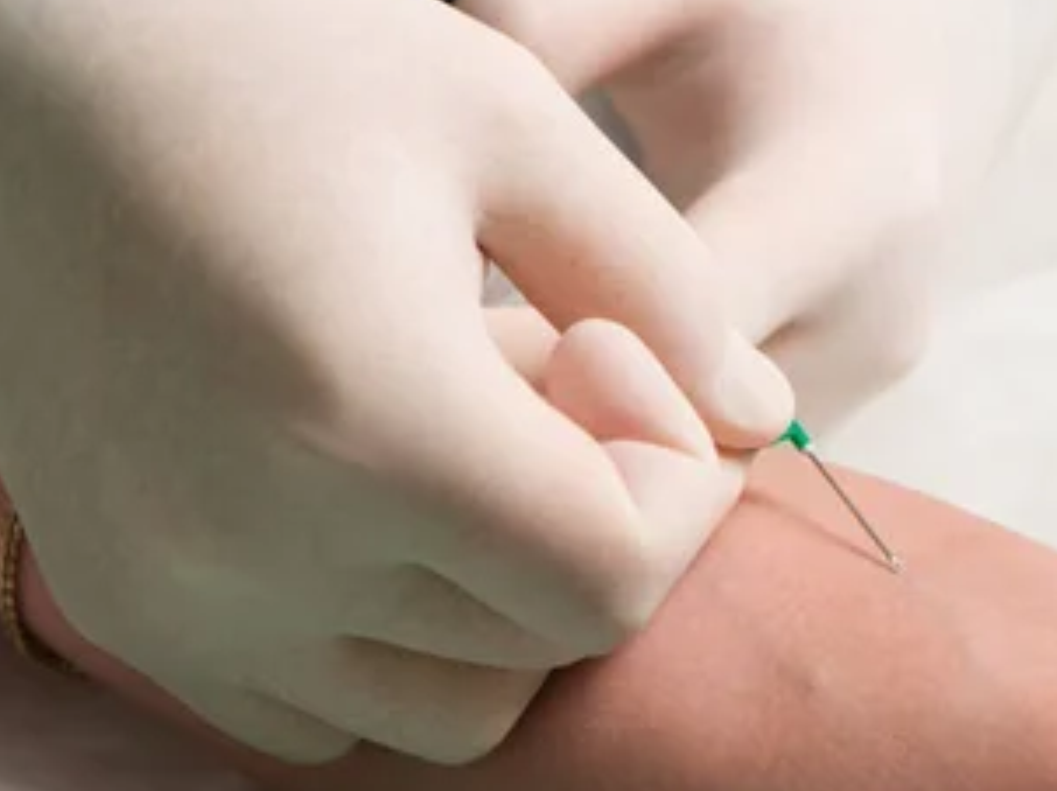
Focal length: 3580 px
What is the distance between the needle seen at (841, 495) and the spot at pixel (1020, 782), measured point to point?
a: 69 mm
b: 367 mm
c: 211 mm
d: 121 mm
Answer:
a: 69 mm
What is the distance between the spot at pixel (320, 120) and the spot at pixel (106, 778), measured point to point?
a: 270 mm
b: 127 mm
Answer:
b: 127 mm
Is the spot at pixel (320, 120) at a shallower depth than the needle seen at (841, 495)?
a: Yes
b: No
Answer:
a: Yes
